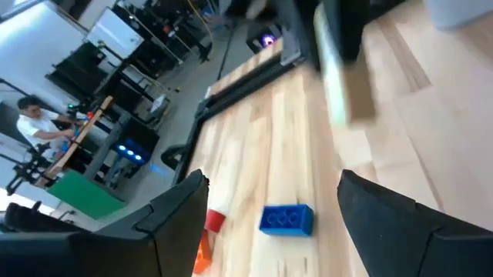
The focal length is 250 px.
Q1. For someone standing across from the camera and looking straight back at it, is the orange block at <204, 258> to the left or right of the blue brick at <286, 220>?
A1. Right

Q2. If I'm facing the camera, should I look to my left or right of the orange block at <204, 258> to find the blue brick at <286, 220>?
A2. Left

